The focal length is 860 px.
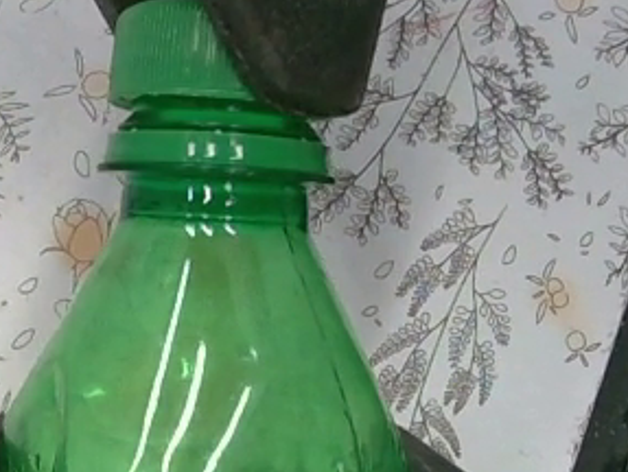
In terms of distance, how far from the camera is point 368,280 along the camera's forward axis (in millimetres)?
250

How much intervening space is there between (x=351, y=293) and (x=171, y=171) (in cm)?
14.6

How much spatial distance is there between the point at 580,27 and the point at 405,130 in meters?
0.066

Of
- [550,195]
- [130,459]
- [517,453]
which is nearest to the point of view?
[130,459]

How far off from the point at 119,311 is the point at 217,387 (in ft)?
0.054

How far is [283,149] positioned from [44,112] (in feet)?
0.540

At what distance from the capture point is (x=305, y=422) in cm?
10.0

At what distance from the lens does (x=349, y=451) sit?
0.336 ft

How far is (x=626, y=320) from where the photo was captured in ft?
0.848

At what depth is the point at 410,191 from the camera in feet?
0.854

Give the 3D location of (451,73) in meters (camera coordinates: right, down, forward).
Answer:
(0.041, -0.048, 0.274)

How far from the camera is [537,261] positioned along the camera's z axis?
0.258 metres

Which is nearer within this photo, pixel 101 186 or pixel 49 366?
pixel 49 366

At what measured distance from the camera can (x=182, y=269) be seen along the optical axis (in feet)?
0.344

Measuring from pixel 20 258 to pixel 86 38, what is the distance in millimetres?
72

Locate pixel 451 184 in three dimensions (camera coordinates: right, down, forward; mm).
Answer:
(40, -14, 263)

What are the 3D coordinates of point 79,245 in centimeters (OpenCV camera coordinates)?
(-6.7, 0.3, 24.2)

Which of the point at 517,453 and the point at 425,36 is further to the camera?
the point at 425,36

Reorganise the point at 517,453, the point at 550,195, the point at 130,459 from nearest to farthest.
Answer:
1. the point at 130,459
2. the point at 517,453
3. the point at 550,195

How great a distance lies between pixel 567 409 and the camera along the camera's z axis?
0.246 metres

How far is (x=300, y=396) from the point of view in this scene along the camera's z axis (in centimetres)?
10.2

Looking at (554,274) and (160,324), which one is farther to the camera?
(554,274)

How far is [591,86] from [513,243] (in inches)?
2.26
